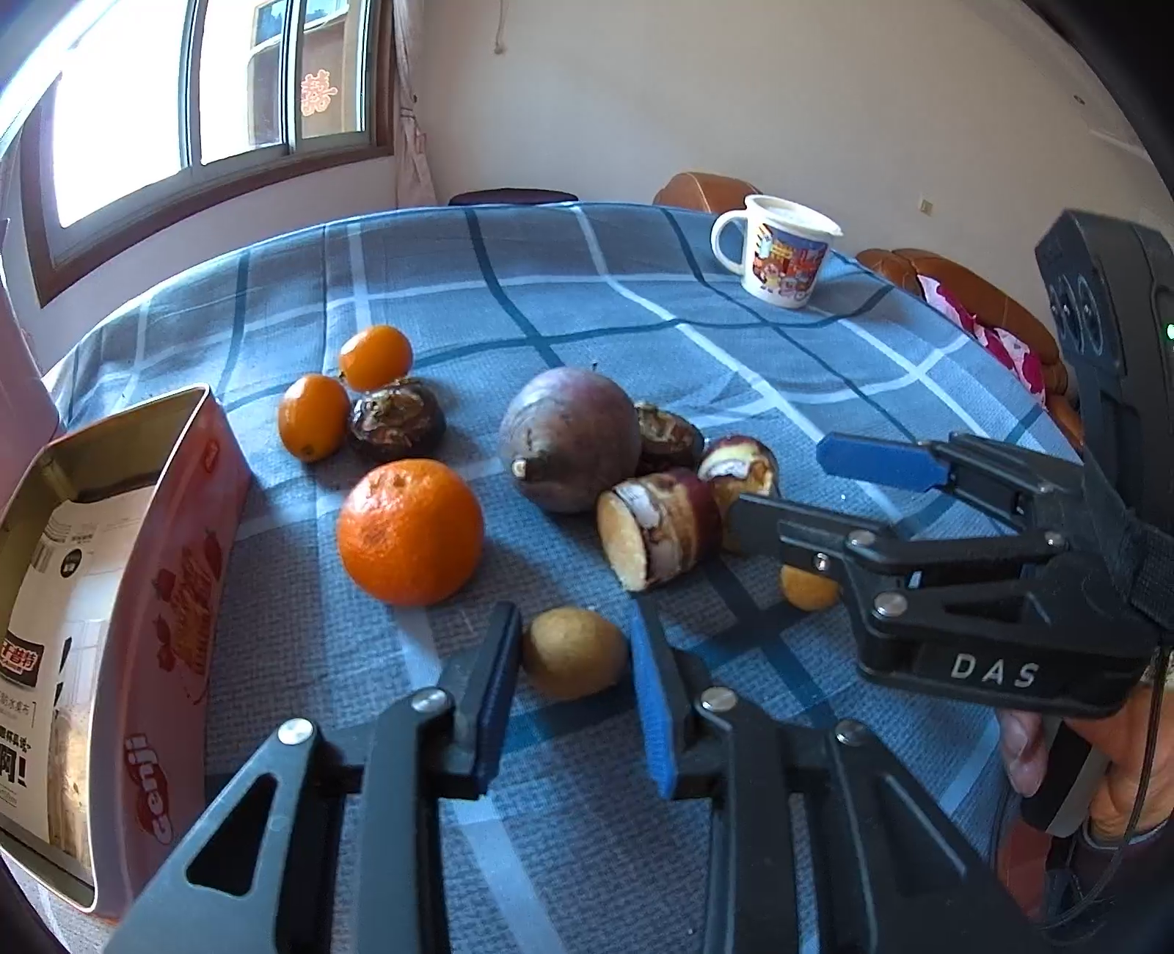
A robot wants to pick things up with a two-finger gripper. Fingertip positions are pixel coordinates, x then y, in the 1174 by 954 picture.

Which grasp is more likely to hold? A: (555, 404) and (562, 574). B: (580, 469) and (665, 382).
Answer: A

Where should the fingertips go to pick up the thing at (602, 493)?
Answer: [[528, 560], [645, 434]]

